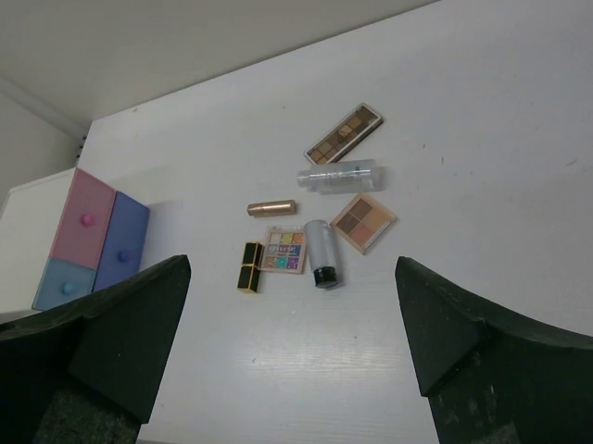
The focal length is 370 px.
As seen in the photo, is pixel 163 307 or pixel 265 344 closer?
pixel 163 307

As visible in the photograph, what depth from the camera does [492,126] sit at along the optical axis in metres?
0.495

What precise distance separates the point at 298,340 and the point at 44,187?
0.478 m

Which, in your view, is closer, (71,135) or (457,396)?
(457,396)

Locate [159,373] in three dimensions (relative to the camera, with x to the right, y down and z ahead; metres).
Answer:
(-0.049, 0.053, 0.123)

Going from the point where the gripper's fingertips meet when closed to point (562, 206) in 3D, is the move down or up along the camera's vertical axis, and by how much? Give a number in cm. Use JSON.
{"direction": "up", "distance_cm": 3.4}

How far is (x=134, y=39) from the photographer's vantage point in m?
0.716

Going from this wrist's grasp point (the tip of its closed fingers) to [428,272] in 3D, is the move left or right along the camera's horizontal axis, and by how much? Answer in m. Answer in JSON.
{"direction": "right", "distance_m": 0.048}

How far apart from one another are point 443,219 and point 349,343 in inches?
7.81

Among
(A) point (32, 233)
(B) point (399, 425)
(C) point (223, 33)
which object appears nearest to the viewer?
(B) point (399, 425)

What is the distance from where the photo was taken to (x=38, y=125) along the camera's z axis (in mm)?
886

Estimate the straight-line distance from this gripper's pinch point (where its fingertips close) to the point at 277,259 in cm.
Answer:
39.8

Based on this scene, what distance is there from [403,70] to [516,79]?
0.555 feet

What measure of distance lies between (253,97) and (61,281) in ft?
1.516

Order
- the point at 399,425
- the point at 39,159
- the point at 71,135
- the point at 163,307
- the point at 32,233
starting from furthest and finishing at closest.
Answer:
1. the point at 71,135
2. the point at 39,159
3. the point at 32,233
4. the point at 399,425
5. the point at 163,307

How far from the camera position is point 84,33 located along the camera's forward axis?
2.307 feet

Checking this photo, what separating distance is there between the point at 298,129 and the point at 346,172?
0.169 metres

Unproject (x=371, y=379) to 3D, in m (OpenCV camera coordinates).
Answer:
(0.078, 0.189, 0.426)

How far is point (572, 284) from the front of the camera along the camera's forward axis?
0.385 m

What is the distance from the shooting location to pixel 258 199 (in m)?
0.609

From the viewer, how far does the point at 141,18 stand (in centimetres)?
67.2

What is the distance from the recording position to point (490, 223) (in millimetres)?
444

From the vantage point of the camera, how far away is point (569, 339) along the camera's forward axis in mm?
68

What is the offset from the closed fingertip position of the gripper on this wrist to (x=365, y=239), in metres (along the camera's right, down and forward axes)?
(0.088, 0.008, 0.347)

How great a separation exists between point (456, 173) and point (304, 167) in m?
0.233

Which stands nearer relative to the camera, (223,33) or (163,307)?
(163,307)

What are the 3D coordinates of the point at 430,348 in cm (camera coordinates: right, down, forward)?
(3.8, 3.9, 11.0)
